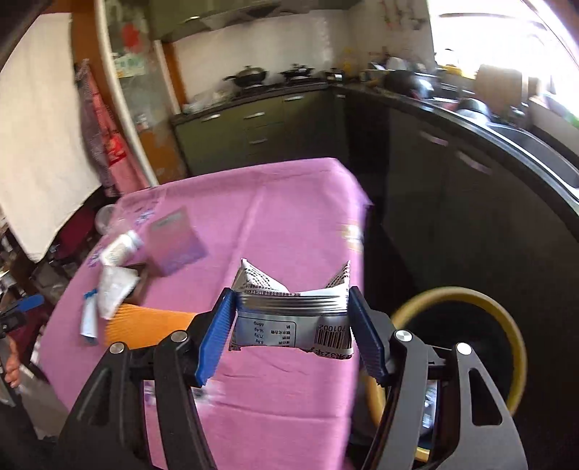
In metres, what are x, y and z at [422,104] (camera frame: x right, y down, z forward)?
(0.478, -0.471, 0.569)

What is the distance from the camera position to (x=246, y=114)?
149.4 centimetres

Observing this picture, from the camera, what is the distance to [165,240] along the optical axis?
27.2 centimetres

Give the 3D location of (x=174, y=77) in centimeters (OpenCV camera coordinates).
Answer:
(-103.7, -149.5, 146.7)

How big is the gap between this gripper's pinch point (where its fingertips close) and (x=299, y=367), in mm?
98

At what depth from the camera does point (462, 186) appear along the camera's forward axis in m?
0.464

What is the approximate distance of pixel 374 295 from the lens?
916mm

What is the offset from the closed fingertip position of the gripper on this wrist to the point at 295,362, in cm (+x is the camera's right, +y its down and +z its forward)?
(0.7, 7.9, 5.6)

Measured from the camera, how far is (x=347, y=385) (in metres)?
0.159

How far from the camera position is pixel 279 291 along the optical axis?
11.0 cm

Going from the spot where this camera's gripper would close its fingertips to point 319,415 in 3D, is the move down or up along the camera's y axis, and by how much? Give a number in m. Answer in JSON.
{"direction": "down", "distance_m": 0.114}

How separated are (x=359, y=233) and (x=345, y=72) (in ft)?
6.542

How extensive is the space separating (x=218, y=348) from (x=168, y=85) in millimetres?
2131

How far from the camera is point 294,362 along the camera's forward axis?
0.607 feet

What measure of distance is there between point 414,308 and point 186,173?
188.0cm

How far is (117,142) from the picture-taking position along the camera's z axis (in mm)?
939

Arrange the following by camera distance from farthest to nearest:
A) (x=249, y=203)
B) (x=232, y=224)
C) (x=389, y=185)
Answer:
(x=389, y=185)
(x=249, y=203)
(x=232, y=224)

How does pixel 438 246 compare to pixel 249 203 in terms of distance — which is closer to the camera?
pixel 249 203

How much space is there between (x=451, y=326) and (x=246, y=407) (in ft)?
1.013

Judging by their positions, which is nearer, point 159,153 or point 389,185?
point 389,185

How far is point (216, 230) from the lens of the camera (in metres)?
0.356

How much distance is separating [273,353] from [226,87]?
2238 mm

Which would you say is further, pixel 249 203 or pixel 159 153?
pixel 159 153

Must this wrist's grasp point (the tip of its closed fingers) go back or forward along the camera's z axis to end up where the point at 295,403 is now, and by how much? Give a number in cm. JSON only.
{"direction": "forward", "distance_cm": 2.6}

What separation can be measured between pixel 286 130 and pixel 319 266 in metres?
1.602

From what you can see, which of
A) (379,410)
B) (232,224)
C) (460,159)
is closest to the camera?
(379,410)

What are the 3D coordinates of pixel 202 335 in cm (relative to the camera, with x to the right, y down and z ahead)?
(-3.3, 3.8, 7.7)
